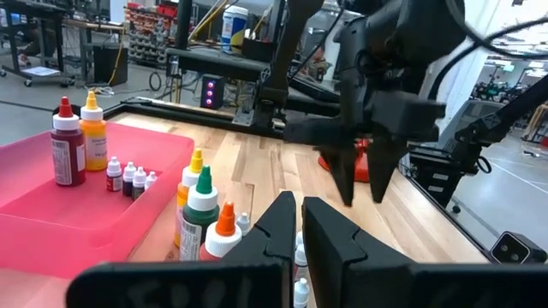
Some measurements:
**Question:** Given the gripper's current pointing direction, how far ahead of the fingertips is the small bottle @ [67, 136]?
**Answer:** 10.0 inches

**Question:** Could you tell me how far to the left or right the small bottle @ [67, 136] is from the fingers?
**Answer:** 11.4 inches to the left

